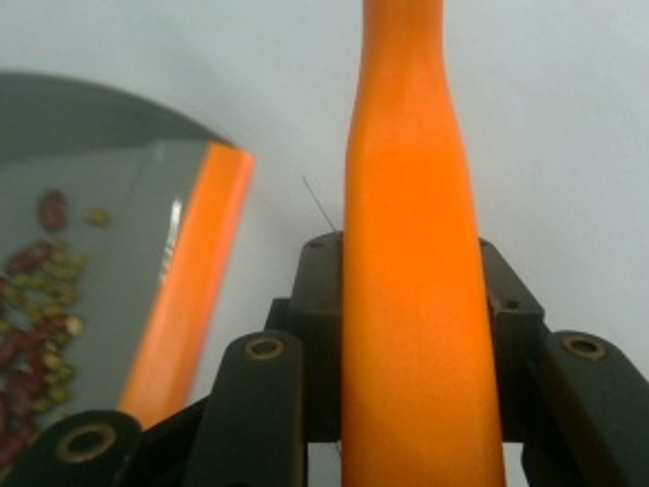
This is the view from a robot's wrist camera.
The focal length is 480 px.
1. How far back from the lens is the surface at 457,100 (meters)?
0.197
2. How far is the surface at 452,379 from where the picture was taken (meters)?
0.069
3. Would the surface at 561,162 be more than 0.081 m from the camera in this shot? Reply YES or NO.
YES
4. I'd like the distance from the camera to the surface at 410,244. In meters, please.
0.080
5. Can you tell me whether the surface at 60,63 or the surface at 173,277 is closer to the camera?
surface at 173,277
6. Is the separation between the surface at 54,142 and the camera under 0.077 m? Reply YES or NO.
NO
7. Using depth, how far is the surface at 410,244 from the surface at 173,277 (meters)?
0.101
